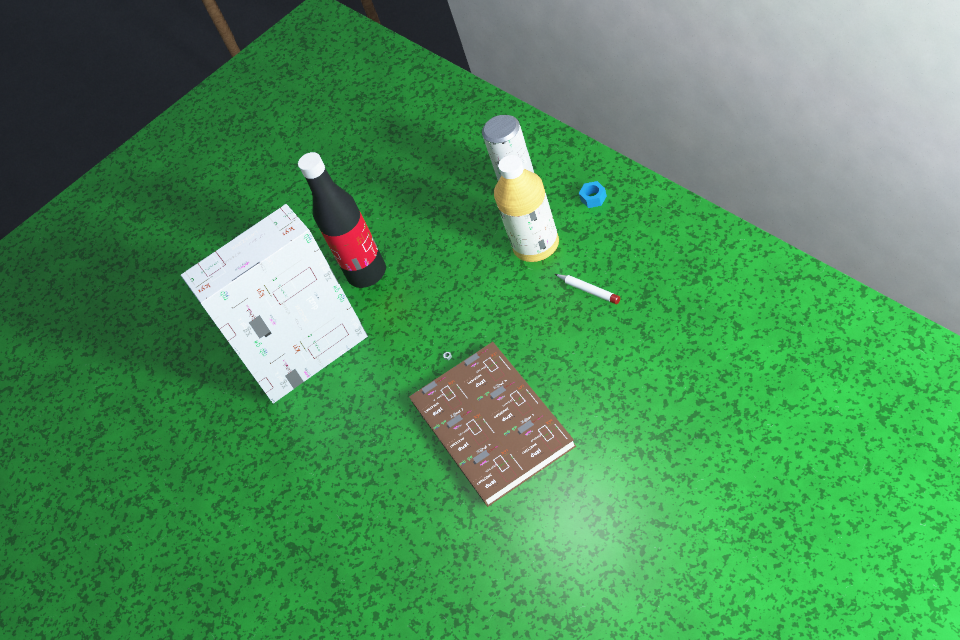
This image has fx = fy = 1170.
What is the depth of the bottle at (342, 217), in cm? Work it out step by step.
Actual span ~ 5.7 cm
Edge pixels: (320, 229), (358, 209)
Span in the image = sqrt((358 - 320)**2 + (229 - 209)**2) = 43 px
Depth = focal length * actual span / span in the image = 1170 * 5.7 / 43 = 155.1 cm
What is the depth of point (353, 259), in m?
1.612
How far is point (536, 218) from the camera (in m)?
1.549
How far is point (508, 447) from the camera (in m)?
1.428
